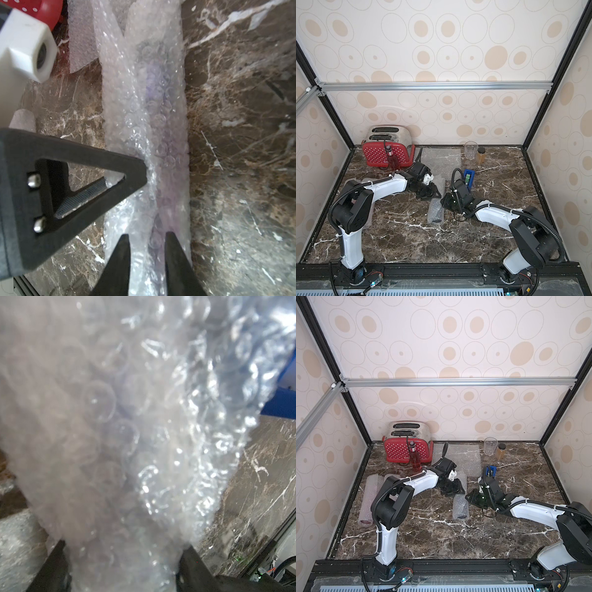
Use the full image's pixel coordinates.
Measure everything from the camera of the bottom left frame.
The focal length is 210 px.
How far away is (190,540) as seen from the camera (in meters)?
0.09

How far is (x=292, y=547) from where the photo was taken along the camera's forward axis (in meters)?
0.67

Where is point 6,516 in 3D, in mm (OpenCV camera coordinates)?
(-68, 32, 94)

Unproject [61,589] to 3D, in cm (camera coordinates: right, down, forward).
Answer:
(-3.1, 4.8, 7.2)

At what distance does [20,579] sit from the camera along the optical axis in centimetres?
6.7

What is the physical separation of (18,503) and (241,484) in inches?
10.10

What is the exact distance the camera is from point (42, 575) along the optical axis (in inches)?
2.72

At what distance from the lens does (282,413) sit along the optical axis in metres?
0.14

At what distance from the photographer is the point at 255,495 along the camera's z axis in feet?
1.09

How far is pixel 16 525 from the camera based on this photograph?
9.8 cm

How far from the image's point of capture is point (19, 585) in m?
0.07

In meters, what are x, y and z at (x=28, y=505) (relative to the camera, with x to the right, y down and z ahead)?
(-0.059, 0.028, 0.097)

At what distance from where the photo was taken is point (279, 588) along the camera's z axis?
0.12 metres
